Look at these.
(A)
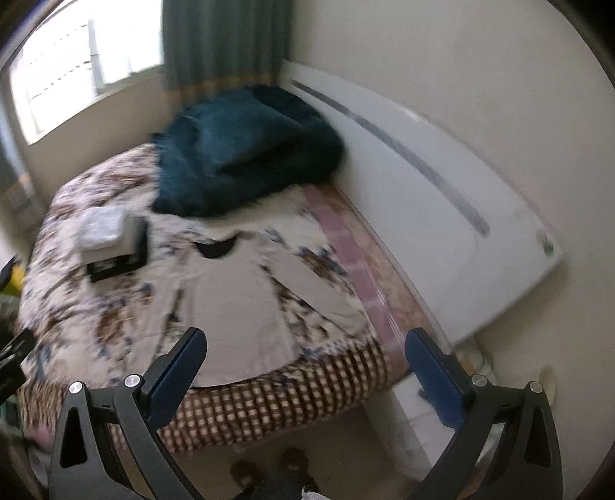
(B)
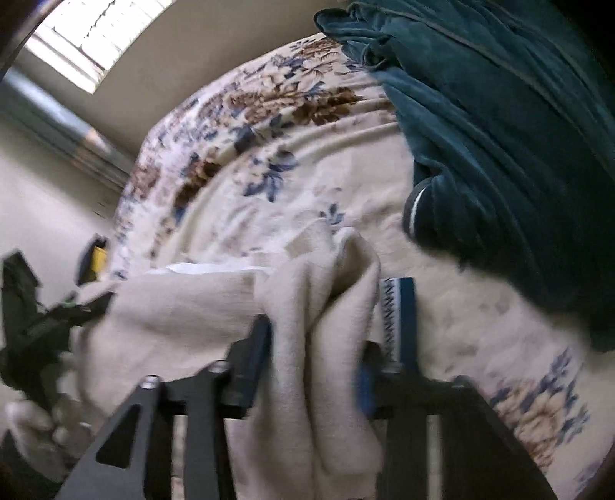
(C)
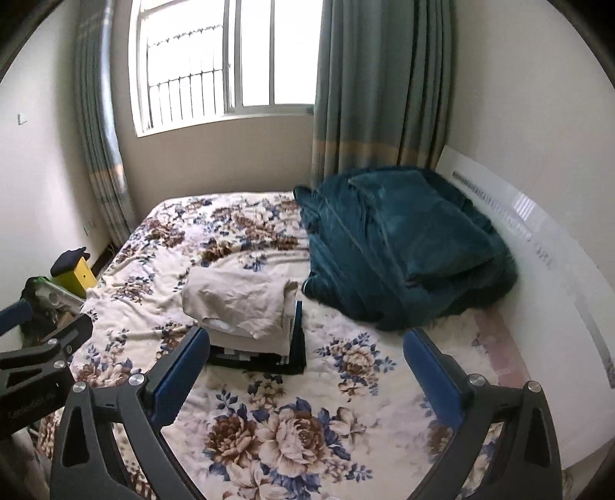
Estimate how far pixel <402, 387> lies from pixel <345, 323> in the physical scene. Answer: About 29.7 centimetres.
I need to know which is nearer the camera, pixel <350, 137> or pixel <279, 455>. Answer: Pixel <279, 455>.
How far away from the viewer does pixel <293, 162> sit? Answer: About 157.1 centimetres.
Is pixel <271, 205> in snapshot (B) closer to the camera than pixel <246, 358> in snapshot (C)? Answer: Yes.
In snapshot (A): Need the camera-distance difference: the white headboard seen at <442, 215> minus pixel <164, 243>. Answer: About -15.4 centimetres.
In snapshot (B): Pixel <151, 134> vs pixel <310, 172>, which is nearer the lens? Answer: Pixel <310, 172>.
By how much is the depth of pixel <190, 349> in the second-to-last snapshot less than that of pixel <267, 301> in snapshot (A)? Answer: 60.5 centimetres.
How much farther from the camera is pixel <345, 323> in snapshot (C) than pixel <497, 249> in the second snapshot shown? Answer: 58.8 centimetres.
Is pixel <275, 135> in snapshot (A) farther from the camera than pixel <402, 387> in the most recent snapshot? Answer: Yes.
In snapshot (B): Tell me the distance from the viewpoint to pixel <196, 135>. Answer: About 53.5 centimetres.
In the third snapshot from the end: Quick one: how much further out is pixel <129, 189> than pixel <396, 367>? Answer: About 49.4 centimetres.
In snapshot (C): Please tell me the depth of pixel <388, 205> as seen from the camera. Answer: About 91.7 centimetres.
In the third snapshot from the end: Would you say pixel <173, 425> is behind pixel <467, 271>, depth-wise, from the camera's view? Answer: No.
